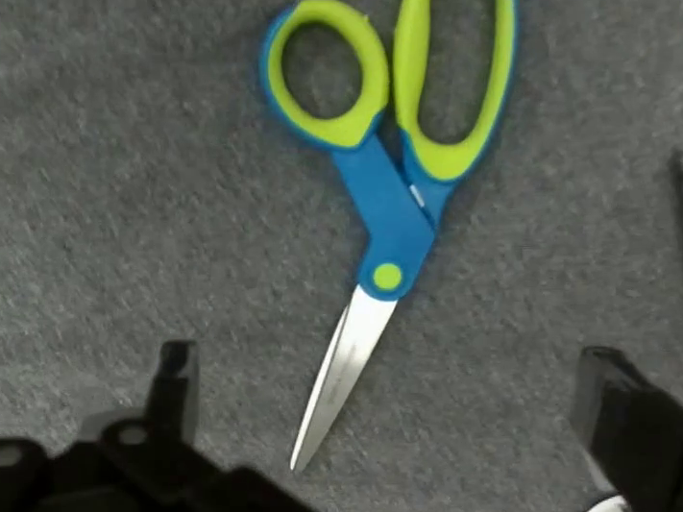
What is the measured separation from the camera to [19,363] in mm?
272

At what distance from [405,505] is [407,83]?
0.17 metres

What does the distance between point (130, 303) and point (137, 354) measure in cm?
2.2

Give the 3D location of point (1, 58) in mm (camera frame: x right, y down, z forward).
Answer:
(-119, -69, 239)

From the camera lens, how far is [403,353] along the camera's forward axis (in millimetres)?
278

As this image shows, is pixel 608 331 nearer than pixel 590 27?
No

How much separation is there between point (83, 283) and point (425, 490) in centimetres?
16.5

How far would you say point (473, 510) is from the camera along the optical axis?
0.30 meters

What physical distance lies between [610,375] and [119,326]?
0.18 m

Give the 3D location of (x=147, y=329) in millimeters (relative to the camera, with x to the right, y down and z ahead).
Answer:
(-77, 29, 271)

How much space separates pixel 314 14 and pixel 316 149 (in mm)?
45

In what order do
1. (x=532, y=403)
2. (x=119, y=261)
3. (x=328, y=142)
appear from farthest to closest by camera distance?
(x=532, y=403) → (x=119, y=261) → (x=328, y=142)

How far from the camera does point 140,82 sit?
243mm

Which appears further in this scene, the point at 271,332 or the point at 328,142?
the point at 271,332

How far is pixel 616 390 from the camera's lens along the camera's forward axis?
0.15 metres

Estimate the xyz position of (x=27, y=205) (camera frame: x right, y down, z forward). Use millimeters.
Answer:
(-118, -19, 254)

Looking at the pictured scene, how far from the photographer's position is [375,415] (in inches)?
11.27

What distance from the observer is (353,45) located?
23.7cm

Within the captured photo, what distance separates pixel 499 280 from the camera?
271 millimetres

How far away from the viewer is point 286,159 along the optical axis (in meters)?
0.25

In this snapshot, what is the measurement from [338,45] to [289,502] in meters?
0.18

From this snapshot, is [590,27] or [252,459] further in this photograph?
[252,459]

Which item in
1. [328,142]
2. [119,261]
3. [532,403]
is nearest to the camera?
[328,142]
